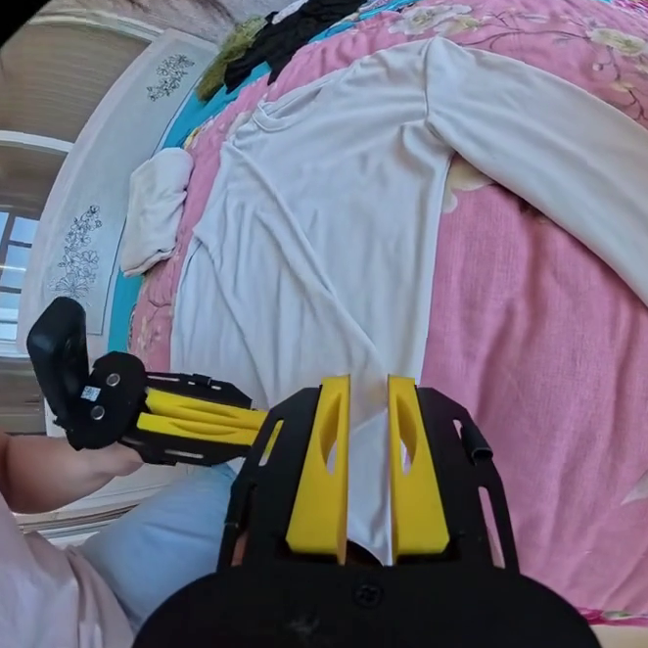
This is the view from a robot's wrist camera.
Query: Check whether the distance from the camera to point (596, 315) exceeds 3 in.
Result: Yes.
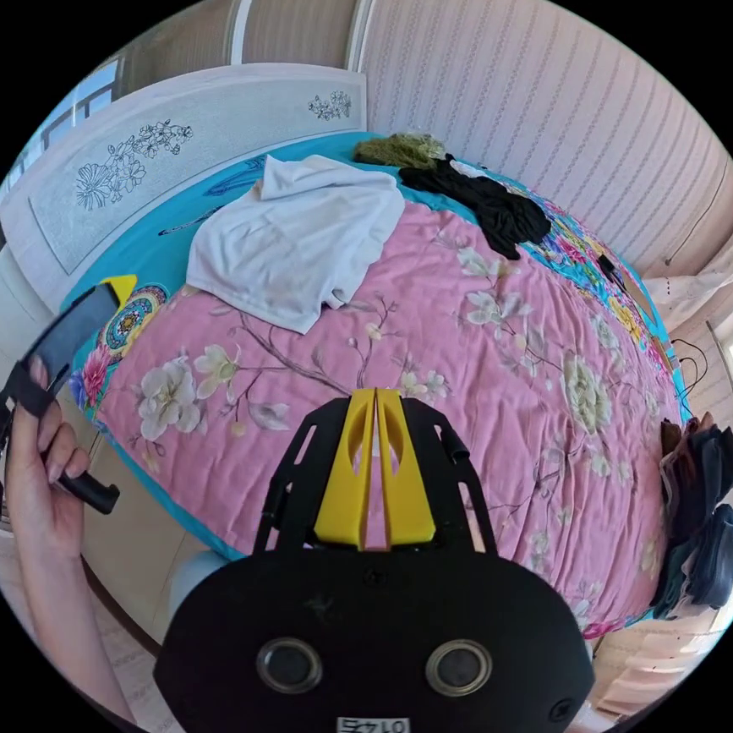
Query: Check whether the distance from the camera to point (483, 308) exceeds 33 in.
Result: No.
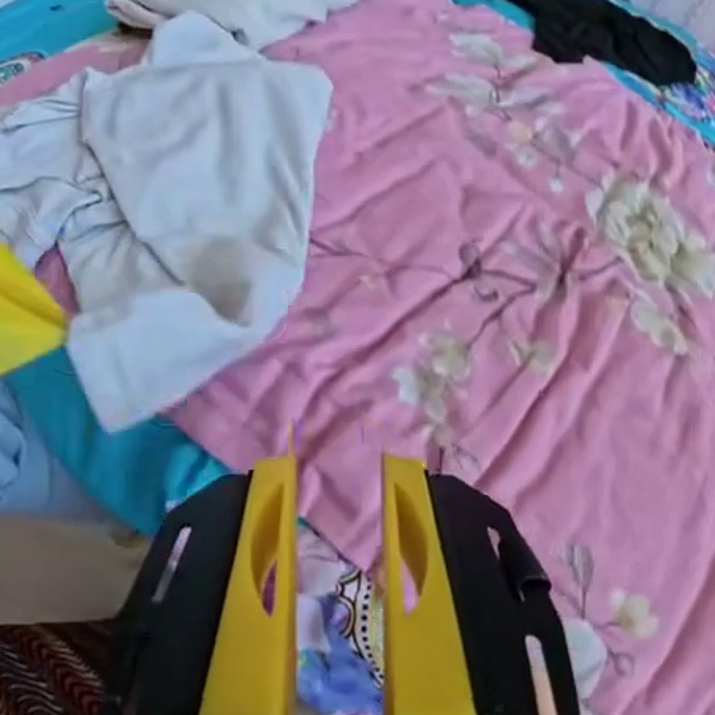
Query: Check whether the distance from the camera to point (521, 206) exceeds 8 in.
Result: Yes.
